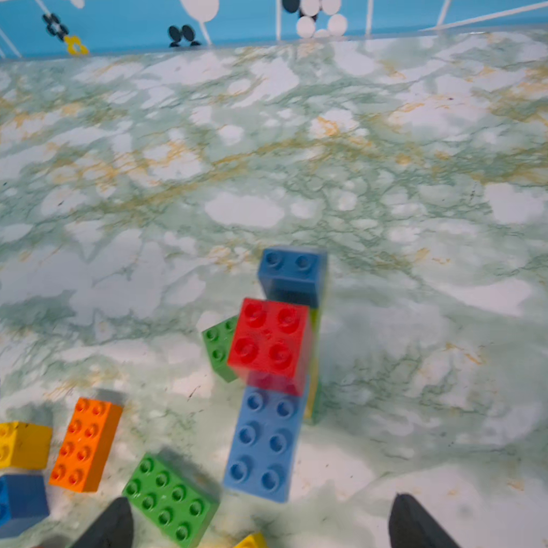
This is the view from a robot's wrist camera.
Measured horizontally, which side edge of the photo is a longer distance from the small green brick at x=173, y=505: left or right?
right
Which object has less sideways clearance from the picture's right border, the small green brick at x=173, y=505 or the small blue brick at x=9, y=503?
the small green brick
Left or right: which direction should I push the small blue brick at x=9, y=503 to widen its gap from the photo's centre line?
left
